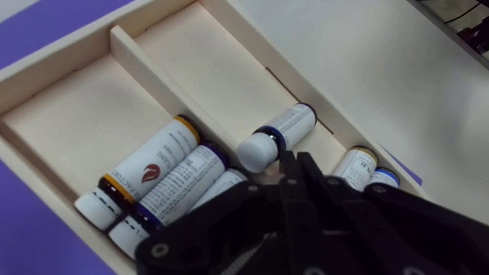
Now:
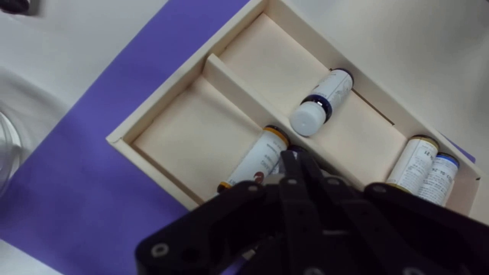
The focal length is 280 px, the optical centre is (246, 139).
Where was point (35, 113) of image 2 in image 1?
out of view
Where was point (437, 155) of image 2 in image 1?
[377, 169]
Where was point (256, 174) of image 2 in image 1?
[148, 166]
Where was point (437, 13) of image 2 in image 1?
[388, 32]
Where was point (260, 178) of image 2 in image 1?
[154, 171]
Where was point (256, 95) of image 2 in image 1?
[166, 77]
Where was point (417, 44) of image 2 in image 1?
[366, 58]
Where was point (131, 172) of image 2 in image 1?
out of view
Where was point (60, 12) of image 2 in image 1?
out of view
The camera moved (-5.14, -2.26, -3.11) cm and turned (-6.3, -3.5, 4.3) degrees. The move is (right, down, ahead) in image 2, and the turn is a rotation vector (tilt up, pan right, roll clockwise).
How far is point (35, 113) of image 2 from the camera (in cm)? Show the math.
In image 1: out of view, so can't triangulate
Depth ≈ 18.9 cm
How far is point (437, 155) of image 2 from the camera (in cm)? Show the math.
In image 1: (377, 169)
Lens distortion: small
With the camera's turn undone = (377, 169) rotated by (6.3, 3.5, -4.3) degrees = (399, 128)
Shift in x = 399 - 437 = -38 px
Pixels from centre = 399 - 246 = 153 px
Depth = (focal length × move right - pixels from centre × move ahead) / shift = (280 × (-5.14) - 153 × (-3.11)) / (-38) = (-1439.2 - (-475.83)) / (-38) = -963.37 / (-38) = 25.4 cm
